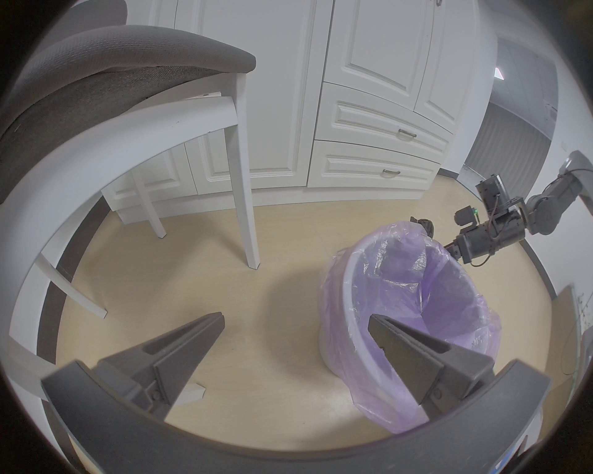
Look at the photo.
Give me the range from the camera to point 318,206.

~664 millimetres

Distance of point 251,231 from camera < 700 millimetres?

yes

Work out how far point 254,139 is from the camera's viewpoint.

~430 millimetres

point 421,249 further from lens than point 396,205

no

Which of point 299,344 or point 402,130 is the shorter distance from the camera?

point 299,344

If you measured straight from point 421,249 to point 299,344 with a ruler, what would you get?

~301 millimetres

